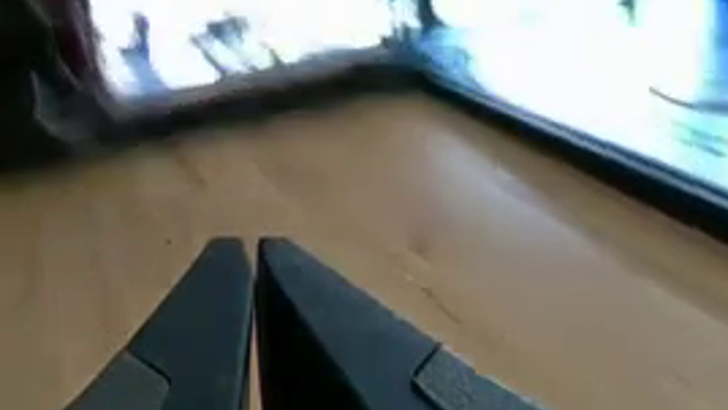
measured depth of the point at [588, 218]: 563 millimetres
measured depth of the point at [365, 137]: 719 millimetres
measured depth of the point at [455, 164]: 652 millimetres
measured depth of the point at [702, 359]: 430 millimetres
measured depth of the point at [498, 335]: 453 millimetres
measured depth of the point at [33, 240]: 578 millimetres
